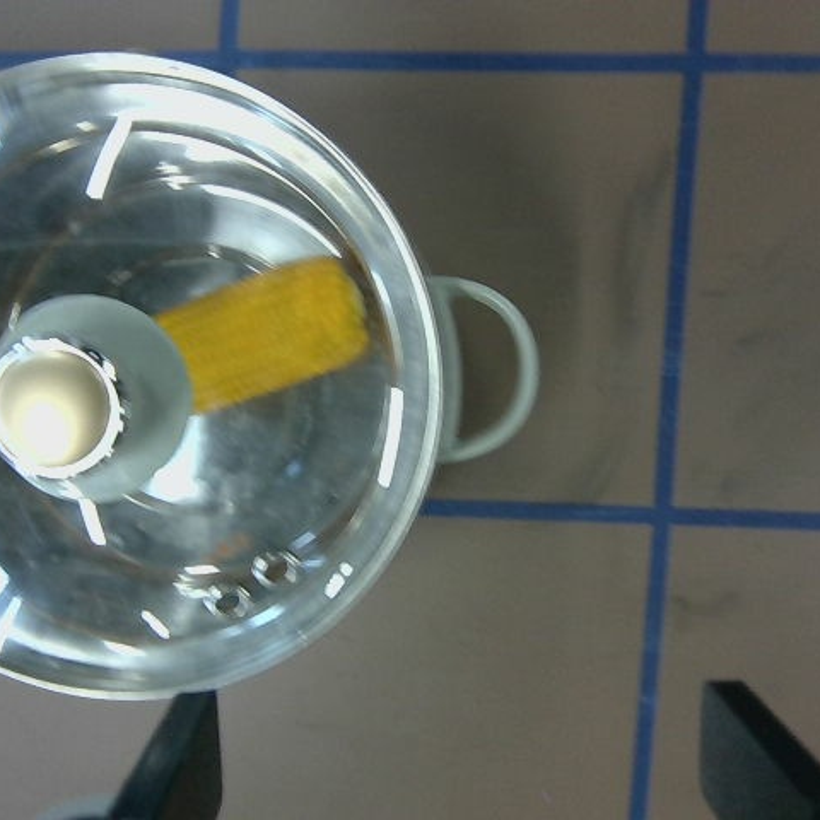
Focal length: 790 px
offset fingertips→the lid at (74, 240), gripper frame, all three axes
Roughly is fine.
15 cm to the left / 11 cm up / 18 cm forward

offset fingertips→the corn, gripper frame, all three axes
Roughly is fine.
6 cm to the left / 8 cm up / 17 cm forward

